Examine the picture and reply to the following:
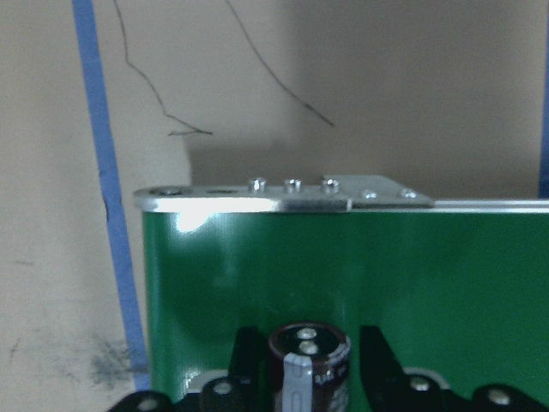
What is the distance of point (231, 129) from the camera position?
0.698 ft

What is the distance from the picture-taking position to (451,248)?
16.7 centimetres

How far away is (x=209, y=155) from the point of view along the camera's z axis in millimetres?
215

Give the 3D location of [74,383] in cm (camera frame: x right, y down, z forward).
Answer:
(-12.5, 10.8, 24.4)

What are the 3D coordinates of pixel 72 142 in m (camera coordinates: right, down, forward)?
(-0.109, -0.035, 0.212)

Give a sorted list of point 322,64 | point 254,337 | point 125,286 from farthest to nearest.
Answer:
point 125,286 → point 322,64 → point 254,337

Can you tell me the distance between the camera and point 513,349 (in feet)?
0.58

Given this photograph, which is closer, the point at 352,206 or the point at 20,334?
the point at 352,206

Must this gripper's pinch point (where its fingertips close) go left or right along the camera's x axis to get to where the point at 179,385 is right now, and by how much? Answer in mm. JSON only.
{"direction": "left", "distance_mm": 54}

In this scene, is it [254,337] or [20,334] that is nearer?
[254,337]

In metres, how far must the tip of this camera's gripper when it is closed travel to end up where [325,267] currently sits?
0.03

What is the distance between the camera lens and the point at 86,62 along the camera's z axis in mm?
203

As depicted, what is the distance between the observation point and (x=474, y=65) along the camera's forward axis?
211 mm

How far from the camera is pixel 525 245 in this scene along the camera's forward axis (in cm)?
16.8

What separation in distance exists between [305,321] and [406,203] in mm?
63

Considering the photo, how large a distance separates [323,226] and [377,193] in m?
0.04

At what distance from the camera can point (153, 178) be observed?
21.7 cm

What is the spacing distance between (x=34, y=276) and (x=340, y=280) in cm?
17.8

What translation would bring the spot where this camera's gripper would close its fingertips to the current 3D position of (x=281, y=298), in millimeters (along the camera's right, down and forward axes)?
(-10, -19, 7)

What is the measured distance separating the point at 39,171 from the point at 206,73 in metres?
0.10

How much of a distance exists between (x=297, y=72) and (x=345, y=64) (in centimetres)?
2.5

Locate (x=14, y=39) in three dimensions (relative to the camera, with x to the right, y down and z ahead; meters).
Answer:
(-0.132, -0.084, 0.199)

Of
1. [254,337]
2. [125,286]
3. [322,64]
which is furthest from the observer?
[125,286]

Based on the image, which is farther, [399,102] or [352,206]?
[399,102]

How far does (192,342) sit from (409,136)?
0.15 m

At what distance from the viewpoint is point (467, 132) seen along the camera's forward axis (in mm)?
218

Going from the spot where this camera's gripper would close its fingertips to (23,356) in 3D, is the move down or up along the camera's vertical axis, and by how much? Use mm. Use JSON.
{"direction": "down", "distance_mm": 33}
